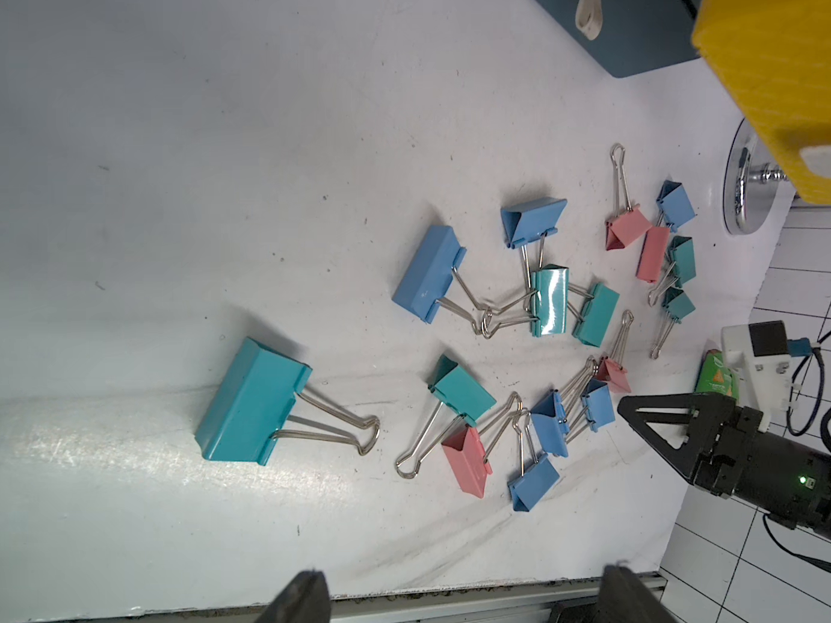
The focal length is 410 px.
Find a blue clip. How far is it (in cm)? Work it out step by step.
Pixel: (426, 282)
Edges: (411, 311), (453, 230)
Size in pixels = √((453 - 411)² + (311 - 230)²) = 91 px
Physical size ≈ 5.2 cm
Depth = focal length × physical size / size in pixels = 410 × 5.2 / 91 = 23.4 cm
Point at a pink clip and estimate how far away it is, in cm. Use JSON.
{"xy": [462, 445], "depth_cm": 29.3}
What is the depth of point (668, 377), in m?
0.55
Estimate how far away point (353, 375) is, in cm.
23.9
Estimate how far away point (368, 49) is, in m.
0.20
